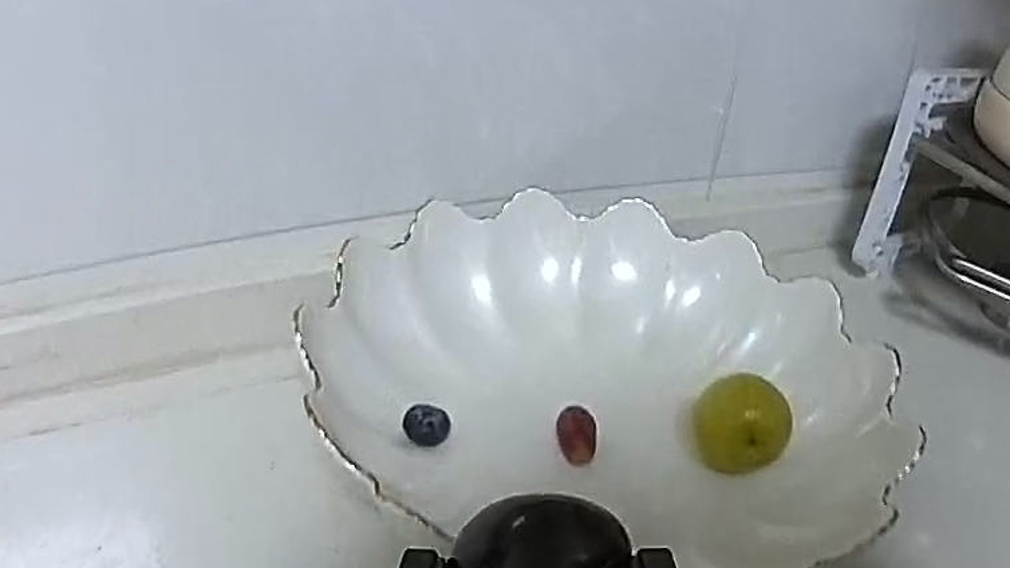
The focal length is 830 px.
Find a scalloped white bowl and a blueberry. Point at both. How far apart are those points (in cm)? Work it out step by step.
Scalloped white bowl: at (502, 319), depth ≈ 45.4 cm
Blueberry: at (427, 422), depth ≈ 37.7 cm
Difference in the image plane ≈ 6.0 cm
Depth difference = 45.4 - 37.7 = 7.7 cm
Distance = sqrt(difference in the image plane^2 + depth difference^2) = sqrt(6.0^2 + 7.7^2) = 9.8 cm
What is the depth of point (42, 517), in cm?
32.1
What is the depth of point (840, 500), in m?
0.345
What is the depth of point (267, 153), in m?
0.391
